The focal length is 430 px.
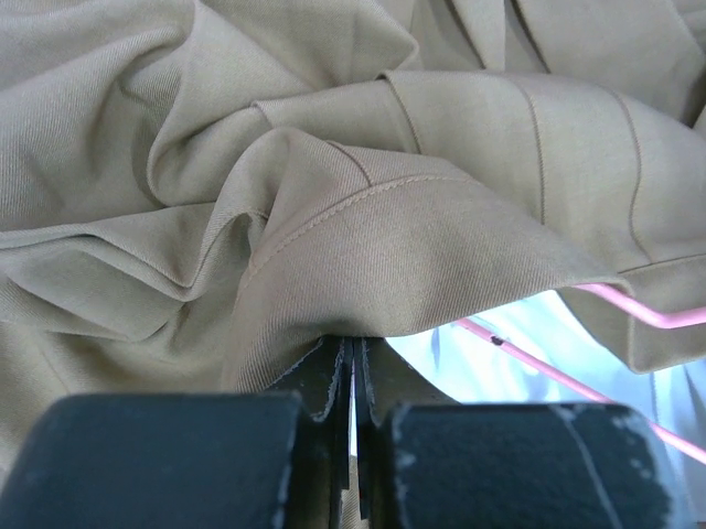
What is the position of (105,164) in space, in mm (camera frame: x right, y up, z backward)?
(-87, 35, -146)

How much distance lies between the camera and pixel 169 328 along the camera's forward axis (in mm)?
157

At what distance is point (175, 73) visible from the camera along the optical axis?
0.145 m

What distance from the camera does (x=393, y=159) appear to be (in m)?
0.117

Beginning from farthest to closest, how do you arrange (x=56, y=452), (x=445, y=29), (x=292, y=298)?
(x=445, y=29), (x=292, y=298), (x=56, y=452)

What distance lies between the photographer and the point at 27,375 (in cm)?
15.2

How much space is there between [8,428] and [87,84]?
0.123 m

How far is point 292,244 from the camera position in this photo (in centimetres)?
10.6

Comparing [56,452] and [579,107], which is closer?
[56,452]

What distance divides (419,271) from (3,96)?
13.5 centimetres

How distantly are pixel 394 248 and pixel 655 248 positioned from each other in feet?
0.465

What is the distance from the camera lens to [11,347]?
148 millimetres

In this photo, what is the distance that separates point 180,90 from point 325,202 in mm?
78

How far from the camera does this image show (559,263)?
0.106 m

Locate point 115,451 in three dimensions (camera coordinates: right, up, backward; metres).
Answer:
(-0.017, -0.013, -0.029)

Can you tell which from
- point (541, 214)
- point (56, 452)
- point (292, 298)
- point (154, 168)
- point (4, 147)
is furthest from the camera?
point (541, 214)

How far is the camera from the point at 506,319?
0.189m

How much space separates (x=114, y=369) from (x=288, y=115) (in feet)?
0.378

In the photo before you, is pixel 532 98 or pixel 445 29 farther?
pixel 445 29

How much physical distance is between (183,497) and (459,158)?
0.501ft

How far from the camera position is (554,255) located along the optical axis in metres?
0.107

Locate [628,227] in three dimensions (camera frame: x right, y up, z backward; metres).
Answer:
(0.114, 0.016, -0.181)

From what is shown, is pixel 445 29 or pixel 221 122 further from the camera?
pixel 445 29
